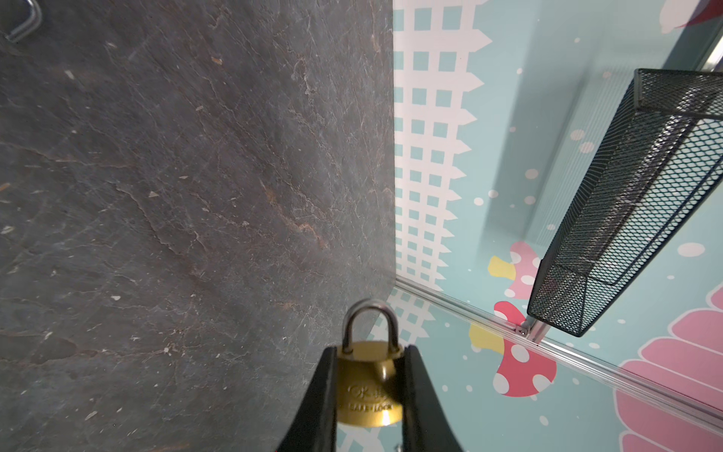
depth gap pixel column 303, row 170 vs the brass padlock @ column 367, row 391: 25 centimetres
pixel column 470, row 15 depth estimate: 41 centimetres
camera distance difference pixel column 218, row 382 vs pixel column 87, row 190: 13 centimetres
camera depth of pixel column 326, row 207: 40 centimetres
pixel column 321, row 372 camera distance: 8 centimetres
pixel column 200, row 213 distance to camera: 23 centimetres
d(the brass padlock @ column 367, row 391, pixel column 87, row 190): 21 centimetres
